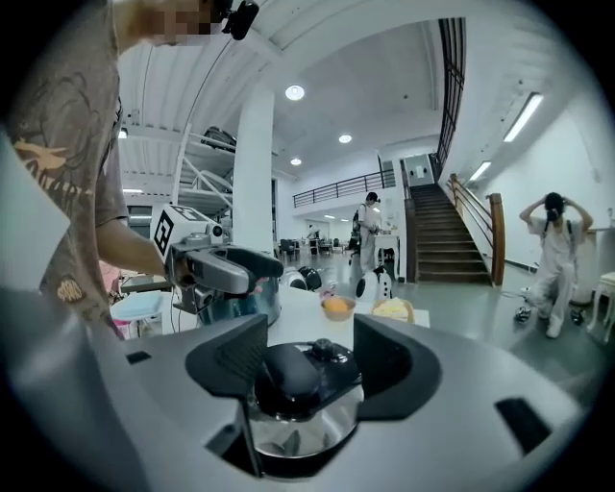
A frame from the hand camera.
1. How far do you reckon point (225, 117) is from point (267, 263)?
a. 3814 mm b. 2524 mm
b. 2524 mm
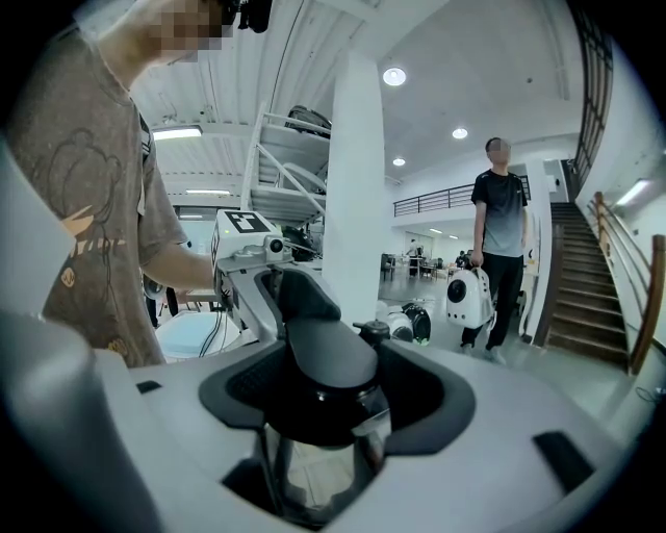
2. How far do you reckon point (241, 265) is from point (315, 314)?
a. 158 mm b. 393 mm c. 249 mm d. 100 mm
d. 100 mm
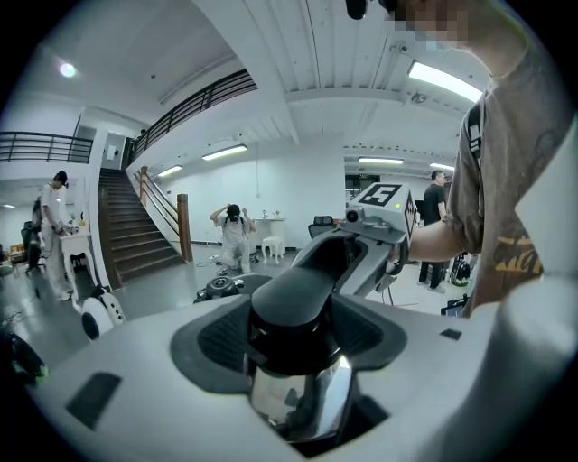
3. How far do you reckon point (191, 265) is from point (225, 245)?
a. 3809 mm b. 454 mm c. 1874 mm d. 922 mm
d. 922 mm
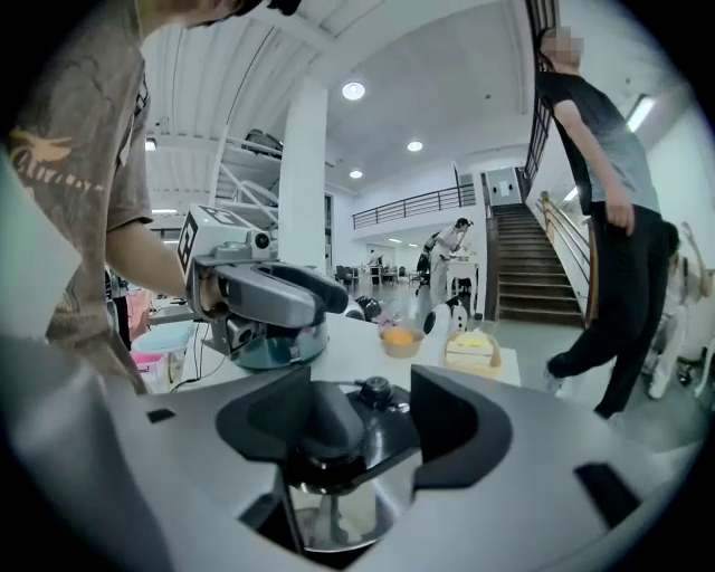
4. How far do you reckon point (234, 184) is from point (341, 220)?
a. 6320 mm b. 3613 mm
a. 6320 mm
